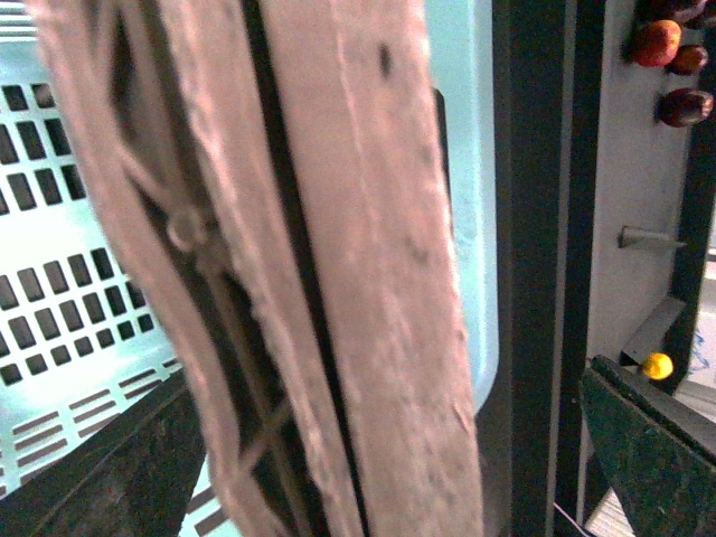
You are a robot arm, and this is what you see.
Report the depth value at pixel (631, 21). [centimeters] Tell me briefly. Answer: Along the camera's viewing axis, pixel (631, 21) is 77.9 cm out.
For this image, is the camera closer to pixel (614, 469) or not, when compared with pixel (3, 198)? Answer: yes
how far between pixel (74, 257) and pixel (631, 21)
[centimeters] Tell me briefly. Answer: The Euclidean distance from pixel (74, 257) to pixel (631, 21) measures 93.5 cm.
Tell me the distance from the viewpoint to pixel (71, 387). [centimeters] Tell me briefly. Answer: In this image, the depth of pixel (71, 387) is roughly 28.7 cm.
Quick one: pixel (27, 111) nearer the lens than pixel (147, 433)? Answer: no
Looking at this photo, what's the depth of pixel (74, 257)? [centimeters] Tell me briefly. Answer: From the viewpoint of this photo, pixel (74, 257) is 27.9 cm away.
